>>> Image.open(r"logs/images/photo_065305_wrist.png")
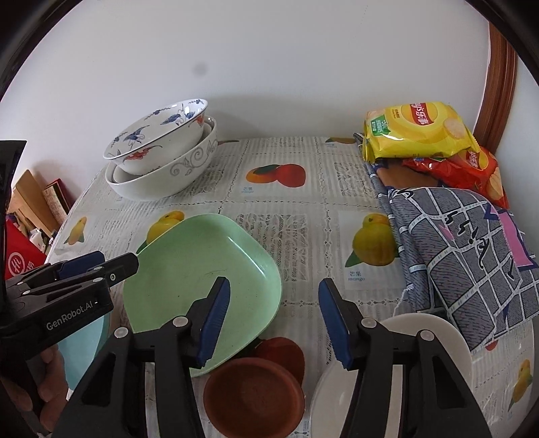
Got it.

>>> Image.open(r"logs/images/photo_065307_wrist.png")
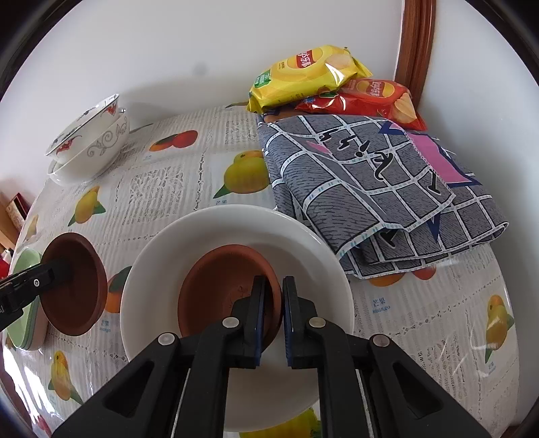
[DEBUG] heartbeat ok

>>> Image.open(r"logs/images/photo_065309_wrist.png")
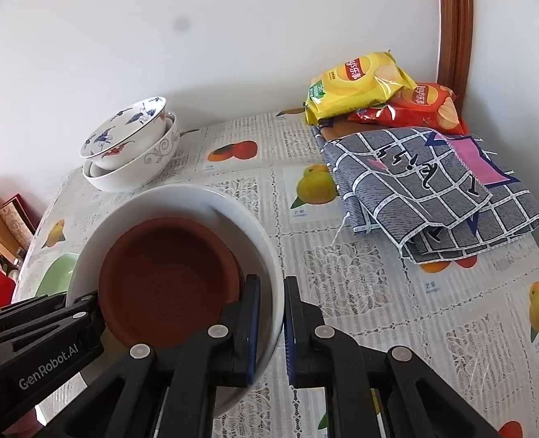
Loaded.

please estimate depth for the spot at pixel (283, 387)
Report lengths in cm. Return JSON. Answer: {"result_cm": 18.1}
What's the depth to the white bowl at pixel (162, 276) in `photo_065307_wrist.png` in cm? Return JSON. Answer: {"result_cm": 11.1}
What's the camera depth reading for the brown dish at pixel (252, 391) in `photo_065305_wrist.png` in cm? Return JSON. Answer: {"result_cm": 11.8}
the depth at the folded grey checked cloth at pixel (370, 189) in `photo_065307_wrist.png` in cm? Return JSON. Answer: {"result_cm": 16.4}
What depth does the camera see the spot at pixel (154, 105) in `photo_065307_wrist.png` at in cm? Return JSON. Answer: {"result_cm": 32.5}
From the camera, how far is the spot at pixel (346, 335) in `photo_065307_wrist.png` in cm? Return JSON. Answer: {"result_cm": 7.0}
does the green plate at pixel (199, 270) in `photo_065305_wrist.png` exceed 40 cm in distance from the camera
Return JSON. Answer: {"result": false}
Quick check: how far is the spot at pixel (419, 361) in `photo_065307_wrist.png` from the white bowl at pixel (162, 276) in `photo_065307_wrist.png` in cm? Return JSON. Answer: {"result_cm": 19.9}
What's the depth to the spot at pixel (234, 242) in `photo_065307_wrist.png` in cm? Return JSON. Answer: {"result_cm": 12.8}
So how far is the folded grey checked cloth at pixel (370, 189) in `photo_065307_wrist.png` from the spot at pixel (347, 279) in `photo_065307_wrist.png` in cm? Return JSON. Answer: {"result_cm": 10.2}
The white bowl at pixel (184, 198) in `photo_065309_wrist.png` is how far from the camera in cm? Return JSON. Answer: {"result_cm": 13.1}
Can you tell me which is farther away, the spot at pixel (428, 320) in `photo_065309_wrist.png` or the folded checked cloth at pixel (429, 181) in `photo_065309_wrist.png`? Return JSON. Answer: {"result": "folded checked cloth at pixel (429, 181) in `photo_065309_wrist.png`"}
